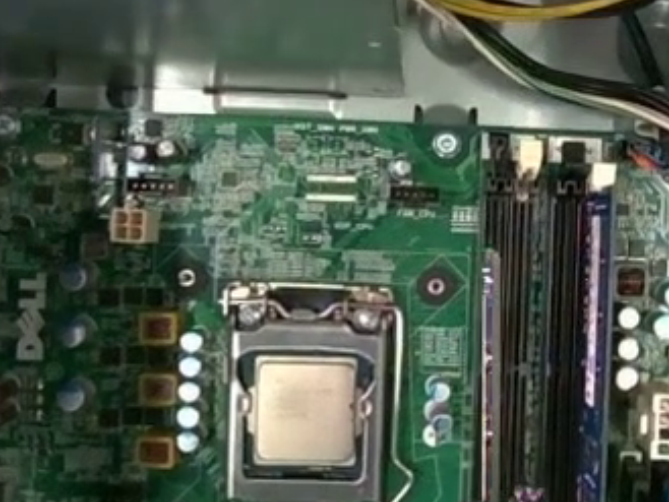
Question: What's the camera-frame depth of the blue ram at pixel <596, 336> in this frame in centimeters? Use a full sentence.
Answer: Relative to the camera, the blue ram at pixel <596, 336> sits at a depth of 22.0 centimeters.

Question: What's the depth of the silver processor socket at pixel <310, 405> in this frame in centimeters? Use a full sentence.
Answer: Relative to the camera, the silver processor socket at pixel <310, 405> sits at a depth of 24.3 centimeters.

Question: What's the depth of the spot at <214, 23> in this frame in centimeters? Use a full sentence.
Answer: Relative to the camera, the spot at <214, 23> sits at a depth of 16.8 centimeters.

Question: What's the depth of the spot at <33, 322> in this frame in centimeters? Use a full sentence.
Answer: Relative to the camera, the spot at <33, 322> sits at a depth of 25.7 centimeters.

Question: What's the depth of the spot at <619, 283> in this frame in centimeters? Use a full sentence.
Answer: Relative to the camera, the spot at <619, 283> sits at a depth of 23.1 centimeters.

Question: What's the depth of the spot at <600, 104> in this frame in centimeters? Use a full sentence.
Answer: Relative to the camera, the spot at <600, 104> sits at a depth of 23.5 centimeters.

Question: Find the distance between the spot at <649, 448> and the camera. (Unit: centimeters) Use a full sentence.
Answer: From where the picture was taken, the spot at <649, 448> is about 21.8 centimeters away.

